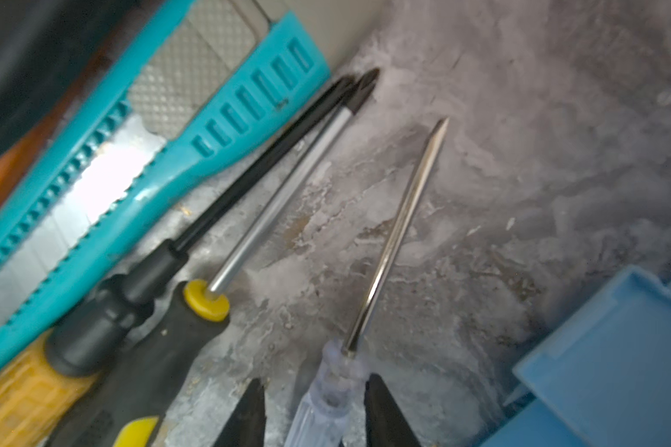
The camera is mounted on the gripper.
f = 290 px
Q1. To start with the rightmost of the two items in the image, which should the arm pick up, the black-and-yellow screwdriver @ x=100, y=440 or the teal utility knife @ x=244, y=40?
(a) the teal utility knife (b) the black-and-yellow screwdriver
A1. a

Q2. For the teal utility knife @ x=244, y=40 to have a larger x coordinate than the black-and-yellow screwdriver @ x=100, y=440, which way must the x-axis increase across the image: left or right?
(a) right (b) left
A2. a

